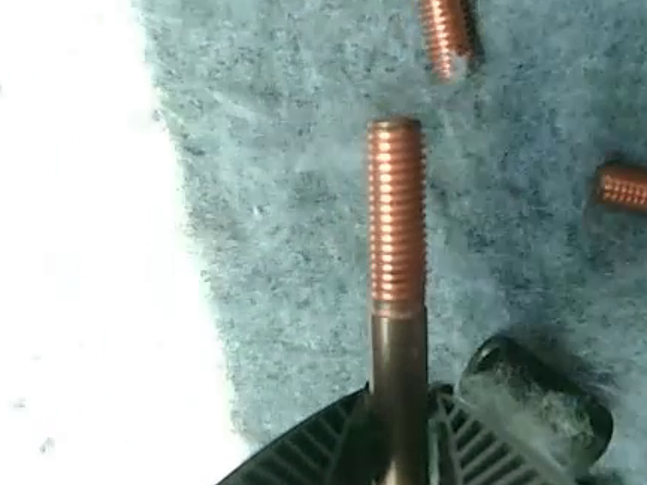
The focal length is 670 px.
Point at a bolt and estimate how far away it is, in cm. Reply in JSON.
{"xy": [396, 293], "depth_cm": 11.6}
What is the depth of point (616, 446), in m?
0.178
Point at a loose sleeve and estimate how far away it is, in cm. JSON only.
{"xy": [537, 402], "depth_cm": 15.9}
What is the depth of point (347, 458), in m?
0.110
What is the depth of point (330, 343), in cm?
16.9
